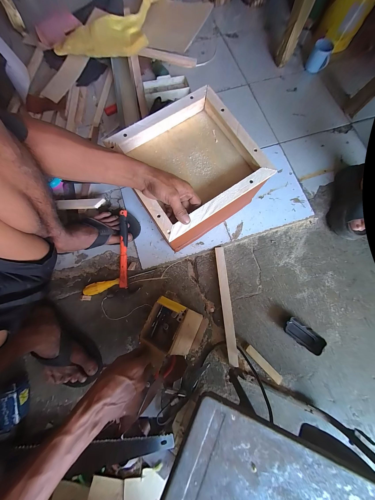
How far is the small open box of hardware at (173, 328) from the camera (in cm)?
43.0
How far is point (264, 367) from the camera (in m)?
0.432
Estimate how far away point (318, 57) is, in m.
0.638
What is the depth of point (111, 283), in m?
0.480
